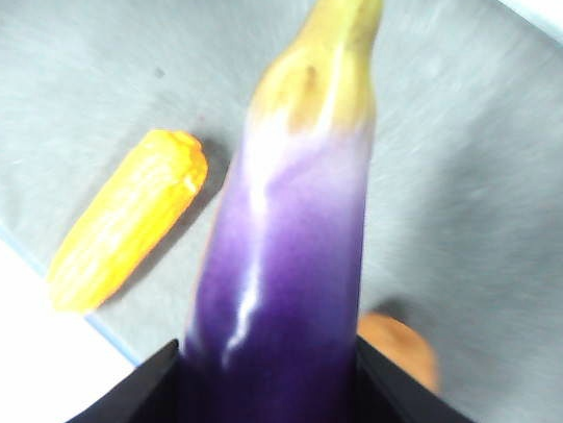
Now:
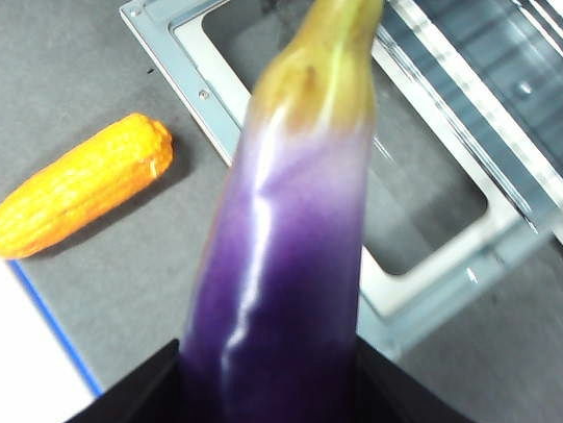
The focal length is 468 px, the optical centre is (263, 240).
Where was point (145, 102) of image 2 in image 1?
[163, 110]
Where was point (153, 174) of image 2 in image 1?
[192, 190]
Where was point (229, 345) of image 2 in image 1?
moved
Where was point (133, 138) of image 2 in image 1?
[159, 160]
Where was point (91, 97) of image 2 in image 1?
[107, 122]
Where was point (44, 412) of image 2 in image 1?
out of view
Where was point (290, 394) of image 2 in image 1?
moved
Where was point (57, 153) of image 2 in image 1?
[93, 193]
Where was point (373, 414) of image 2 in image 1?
on the gripper
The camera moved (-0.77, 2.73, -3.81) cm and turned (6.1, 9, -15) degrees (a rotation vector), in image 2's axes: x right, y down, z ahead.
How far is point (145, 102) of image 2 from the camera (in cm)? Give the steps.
Same point in image 1: (163, 110)
Lens distortion: small
Corrected for the turn = (163, 110) rotated by (-6.1, -9, 15) degrees = (119, 127)
Parallax in x = 119 - 145 = -26 px
Pixels from centre = 119 - 263 = -144 px
Depth = (focal length * move right - pixels from centre * move ahead) / parallax = (468 * (-0.77) - (-144) * (-3.81)) / (-26) = (-360.36 - 548.64) / (-26) = -909 / (-26) = 35.0 cm
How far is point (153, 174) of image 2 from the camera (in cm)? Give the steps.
Same point in image 1: (192, 190)
Lens distortion: small
Corrected for the turn = (192, 190) rotated by (-6.1, -9, 15) degrees = (125, 212)
Parallax in y = 212 - 174 = 38 px
Pixels from centre = 212 - 240 = -28 px
Depth = (focal length * move down - pixels from centre * move ahead) / parallax = (468 * 2.73 - (-28) * (-3.81)) / 38 = (1277.64 - 106.68) / 38 = 1170.96 / 38 = 30.8 cm
